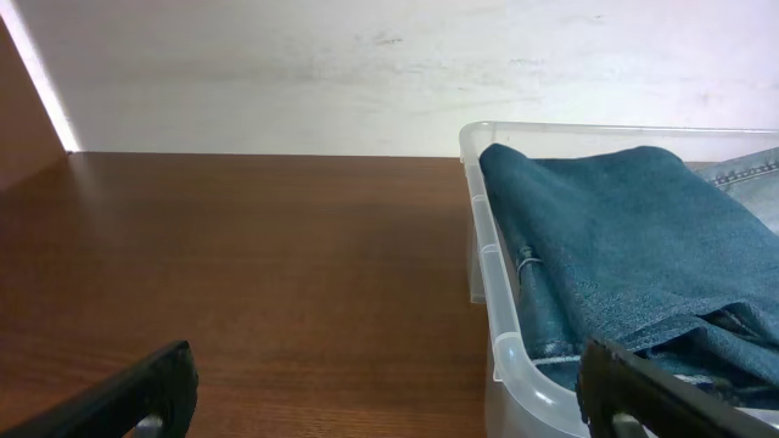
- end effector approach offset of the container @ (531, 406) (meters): 0.019
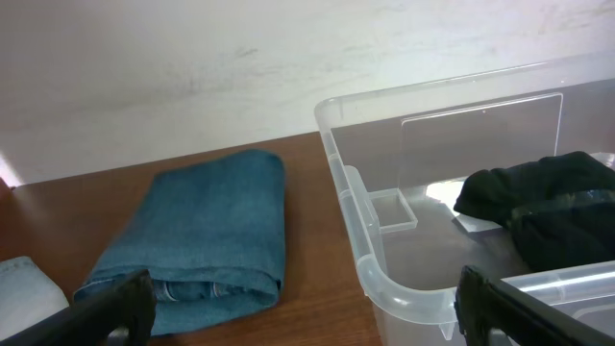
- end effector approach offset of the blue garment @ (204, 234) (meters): 0.188
